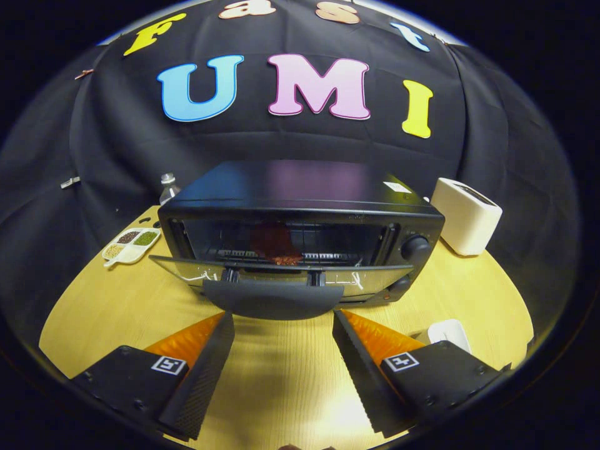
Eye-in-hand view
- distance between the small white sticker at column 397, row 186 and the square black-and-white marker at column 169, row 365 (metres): 0.312
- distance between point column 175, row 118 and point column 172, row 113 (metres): 0.028
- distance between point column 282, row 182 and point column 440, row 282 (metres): 0.375
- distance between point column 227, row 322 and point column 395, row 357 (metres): 0.109
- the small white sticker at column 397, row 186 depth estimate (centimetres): 26.1
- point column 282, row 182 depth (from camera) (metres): 0.250
